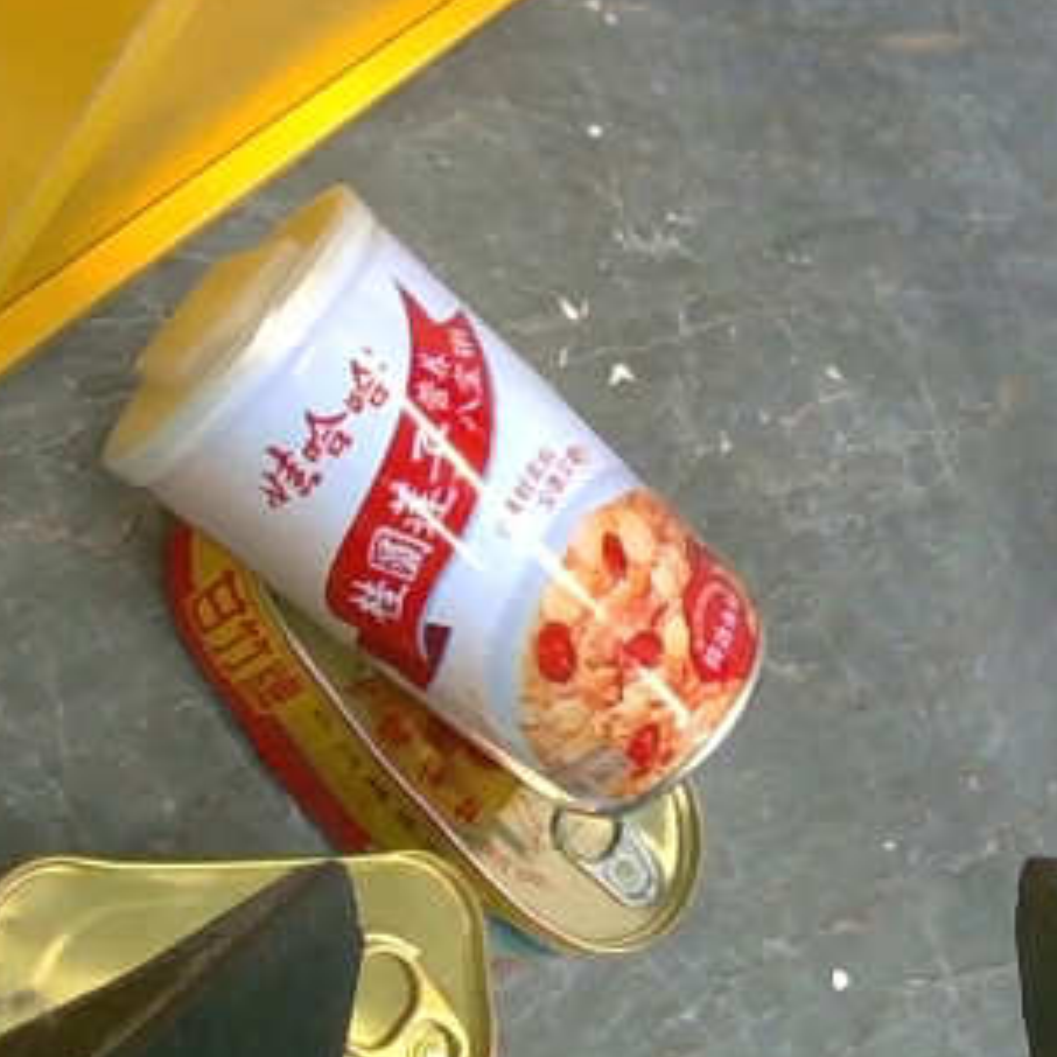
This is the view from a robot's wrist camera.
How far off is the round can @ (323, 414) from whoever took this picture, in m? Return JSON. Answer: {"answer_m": 0.227}
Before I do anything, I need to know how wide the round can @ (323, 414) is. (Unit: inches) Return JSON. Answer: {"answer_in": 2.4}
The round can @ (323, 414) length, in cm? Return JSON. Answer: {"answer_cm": 12.7}
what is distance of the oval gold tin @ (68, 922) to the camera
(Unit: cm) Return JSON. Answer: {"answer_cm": 23.1}
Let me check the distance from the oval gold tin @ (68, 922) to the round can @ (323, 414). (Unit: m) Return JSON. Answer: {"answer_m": 0.097}
